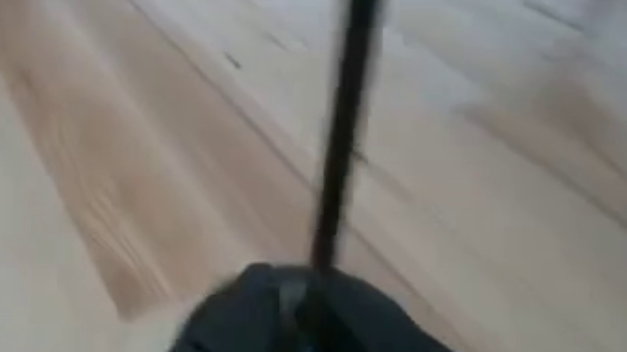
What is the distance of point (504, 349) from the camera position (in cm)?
17.1

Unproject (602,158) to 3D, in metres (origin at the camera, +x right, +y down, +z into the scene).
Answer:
(0.105, -0.006, 0.238)

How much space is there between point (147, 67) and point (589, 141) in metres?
0.182

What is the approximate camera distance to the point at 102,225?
19.1 cm

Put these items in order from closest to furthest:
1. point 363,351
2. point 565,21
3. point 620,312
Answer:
point 363,351 < point 620,312 < point 565,21

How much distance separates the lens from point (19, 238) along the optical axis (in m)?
0.183

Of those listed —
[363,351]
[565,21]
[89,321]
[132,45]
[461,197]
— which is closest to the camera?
[363,351]

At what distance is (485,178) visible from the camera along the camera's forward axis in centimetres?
22.3

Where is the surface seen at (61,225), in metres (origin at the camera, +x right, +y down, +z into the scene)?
(-0.082, 0.016, 0.189)

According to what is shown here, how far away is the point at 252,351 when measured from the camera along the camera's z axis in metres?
0.071

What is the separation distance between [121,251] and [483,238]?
11.6 centimetres

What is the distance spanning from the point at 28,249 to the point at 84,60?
11.3 centimetres

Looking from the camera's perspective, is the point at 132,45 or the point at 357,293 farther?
the point at 132,45

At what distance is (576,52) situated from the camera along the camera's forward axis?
29.6cm

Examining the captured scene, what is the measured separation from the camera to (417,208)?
209 millimetres

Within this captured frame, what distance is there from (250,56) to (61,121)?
0.090 m

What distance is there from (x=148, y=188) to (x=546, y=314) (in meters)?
0.130

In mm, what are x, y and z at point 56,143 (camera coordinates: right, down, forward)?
(-97, -12, 219)

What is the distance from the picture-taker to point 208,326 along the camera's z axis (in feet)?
0.252

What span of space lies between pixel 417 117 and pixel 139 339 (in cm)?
14.1

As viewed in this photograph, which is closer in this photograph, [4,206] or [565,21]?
[4,206]

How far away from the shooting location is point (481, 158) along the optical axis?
232mm

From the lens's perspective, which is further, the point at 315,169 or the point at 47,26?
the point at 47,26
